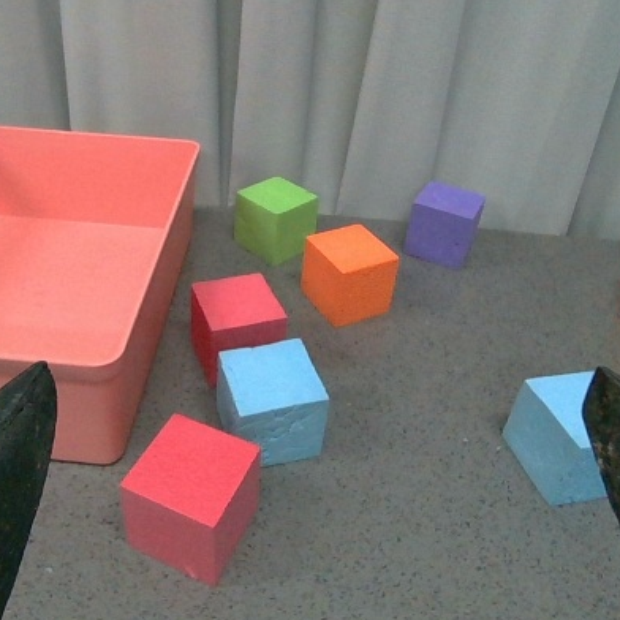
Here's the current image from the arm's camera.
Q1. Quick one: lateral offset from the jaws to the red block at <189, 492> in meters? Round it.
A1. left 0.05 m

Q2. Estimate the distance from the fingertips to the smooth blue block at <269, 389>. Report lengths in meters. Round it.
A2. about 0.31 m

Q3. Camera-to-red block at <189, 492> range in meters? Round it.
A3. about 0.34 m

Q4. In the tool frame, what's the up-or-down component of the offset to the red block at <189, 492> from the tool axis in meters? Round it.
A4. down 0.21 m

